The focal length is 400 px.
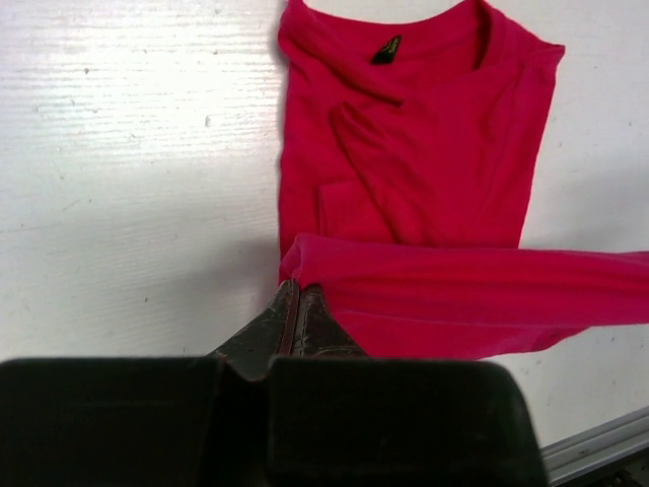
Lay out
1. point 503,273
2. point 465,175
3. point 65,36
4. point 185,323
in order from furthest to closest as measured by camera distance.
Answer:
point 465,175 → point 185,323 → point 65,36 → point 503,273

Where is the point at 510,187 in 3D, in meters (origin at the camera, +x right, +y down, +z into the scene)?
(0.156, -0.049, 0.319)

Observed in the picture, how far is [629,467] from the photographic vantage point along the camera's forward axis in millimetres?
468

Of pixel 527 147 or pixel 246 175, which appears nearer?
pixel 246 175

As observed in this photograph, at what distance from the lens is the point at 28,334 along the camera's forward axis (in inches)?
9.41

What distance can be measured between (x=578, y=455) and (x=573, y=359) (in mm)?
131

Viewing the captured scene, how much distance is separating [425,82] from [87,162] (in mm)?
224

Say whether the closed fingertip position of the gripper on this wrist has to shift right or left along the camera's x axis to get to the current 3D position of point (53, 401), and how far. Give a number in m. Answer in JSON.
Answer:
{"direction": "left", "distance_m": 0.016}

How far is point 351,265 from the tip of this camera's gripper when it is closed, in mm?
32

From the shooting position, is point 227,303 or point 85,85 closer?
point 85,85

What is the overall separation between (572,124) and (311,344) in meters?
0.35

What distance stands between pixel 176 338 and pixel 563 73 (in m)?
0.36

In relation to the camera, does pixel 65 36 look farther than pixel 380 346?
No

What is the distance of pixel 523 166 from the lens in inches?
12.41

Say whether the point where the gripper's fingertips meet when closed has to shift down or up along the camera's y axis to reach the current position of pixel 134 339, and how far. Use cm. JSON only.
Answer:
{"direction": "down", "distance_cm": 4.4}

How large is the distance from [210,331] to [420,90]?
0.22 m

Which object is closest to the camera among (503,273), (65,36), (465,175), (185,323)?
(503,273)

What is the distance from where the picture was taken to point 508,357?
1.216 feet

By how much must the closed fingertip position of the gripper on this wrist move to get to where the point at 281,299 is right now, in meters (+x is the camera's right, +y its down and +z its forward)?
(-0.005, -0.001, -0.027)

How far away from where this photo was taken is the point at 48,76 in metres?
0.21

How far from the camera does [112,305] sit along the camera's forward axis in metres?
0.25

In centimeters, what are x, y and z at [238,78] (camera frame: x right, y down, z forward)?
(-4.8, -10.4, 24.5)

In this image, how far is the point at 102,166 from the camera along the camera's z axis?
0.763ft

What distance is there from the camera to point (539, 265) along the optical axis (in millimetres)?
196

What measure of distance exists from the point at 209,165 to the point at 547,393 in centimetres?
39.0

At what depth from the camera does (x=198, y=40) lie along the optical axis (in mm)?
233

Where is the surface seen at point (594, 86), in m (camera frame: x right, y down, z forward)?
(0.236, -0.137, 0.335)
